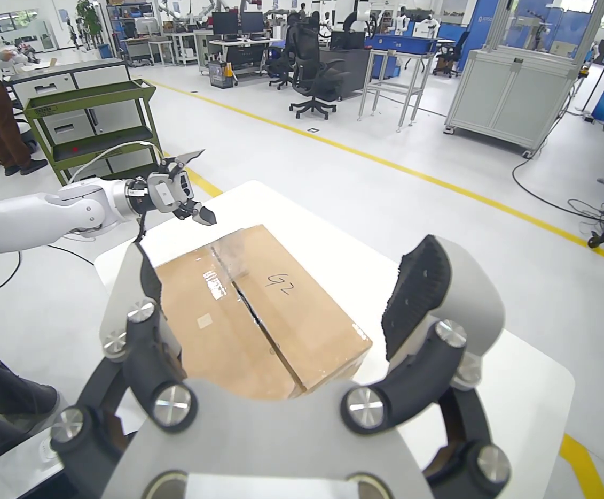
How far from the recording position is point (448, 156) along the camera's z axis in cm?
267.1

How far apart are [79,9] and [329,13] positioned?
16.596 ft

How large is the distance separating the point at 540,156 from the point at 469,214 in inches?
71.39

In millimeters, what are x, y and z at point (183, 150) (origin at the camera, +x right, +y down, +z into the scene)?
(-1213, -987, 2393)

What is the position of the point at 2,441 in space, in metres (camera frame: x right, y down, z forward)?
(-0.750, 0.493, 0.524)

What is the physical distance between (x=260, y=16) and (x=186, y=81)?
185.2 centimetres

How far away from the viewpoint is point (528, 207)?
2070 mm

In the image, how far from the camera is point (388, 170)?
7.782 feet

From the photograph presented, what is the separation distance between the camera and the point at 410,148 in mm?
2771

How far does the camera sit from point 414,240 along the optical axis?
1.717m

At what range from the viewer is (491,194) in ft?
7.142

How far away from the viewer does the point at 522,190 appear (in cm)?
227.1

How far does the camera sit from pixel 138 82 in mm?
1439

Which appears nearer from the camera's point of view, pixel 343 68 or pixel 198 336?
pixel 198 336

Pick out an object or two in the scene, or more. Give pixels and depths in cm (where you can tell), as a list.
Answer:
- box [246, 306]: 41.1 cm
- green cart [91, 113]

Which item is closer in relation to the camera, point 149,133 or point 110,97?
point 110,97

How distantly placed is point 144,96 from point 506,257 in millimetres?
2414

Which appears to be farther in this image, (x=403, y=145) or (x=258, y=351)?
(x=403, y=145)
